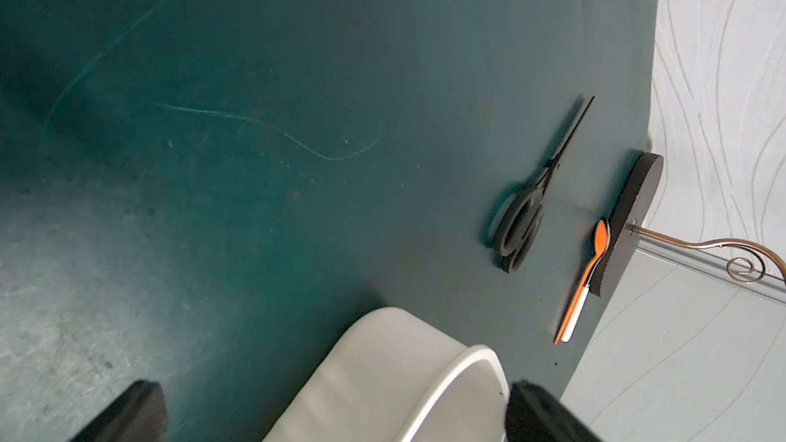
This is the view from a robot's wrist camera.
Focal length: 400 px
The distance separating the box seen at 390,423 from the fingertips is 9.0 cm.
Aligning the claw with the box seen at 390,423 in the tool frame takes 2.2 cm to the right and 7.5 cm down.
